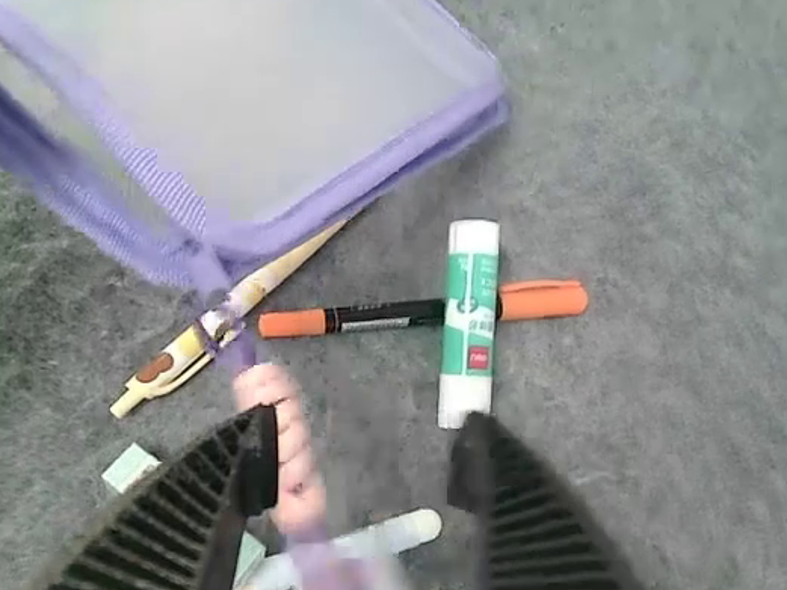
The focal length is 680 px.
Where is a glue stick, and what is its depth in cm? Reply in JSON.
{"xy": [466, 346], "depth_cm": 26.5}
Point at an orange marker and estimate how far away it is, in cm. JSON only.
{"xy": [546, 298], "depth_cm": 29.1}
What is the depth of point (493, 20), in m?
0.362
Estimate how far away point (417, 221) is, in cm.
31.1
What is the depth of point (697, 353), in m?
0.313
